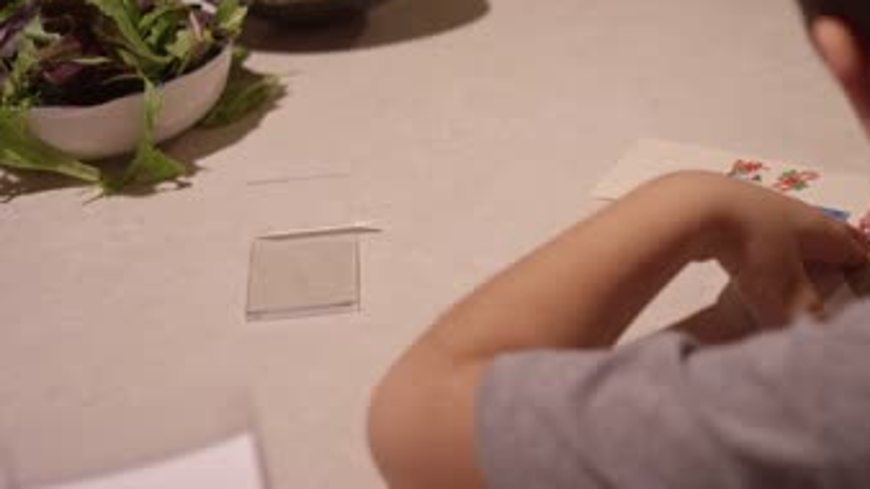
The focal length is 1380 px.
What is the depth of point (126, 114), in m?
1.014
